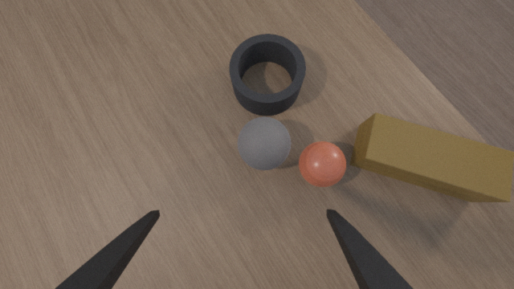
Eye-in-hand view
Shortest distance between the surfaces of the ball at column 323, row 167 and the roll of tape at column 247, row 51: 6.3 cm
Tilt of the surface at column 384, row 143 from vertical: 90°
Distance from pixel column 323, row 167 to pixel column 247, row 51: 18.2 cm
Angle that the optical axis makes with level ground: 77°
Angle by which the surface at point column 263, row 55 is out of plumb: 0°
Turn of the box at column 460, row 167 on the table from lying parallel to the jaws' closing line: 18°
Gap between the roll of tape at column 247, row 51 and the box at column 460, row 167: 9.5 cm
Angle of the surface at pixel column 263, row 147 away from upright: 69°
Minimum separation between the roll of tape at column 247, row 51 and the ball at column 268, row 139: 1.6 cm
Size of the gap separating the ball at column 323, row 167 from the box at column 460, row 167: 1.6 cm
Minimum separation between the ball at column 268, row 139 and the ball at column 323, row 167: 1.5 cm
